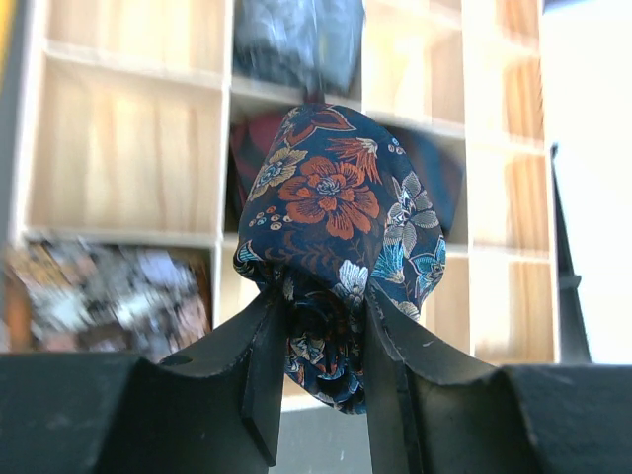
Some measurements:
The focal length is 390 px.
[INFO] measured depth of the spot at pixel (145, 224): 0.28 meters
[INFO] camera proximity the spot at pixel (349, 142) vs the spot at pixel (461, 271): The spot at pixel (349, 142)
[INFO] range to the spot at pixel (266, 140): 0.27 meters
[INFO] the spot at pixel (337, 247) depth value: 0.12 meters
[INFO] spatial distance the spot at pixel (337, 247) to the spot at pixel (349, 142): 0.05 meters
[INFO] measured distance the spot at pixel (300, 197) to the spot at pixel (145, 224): 0.20 meters
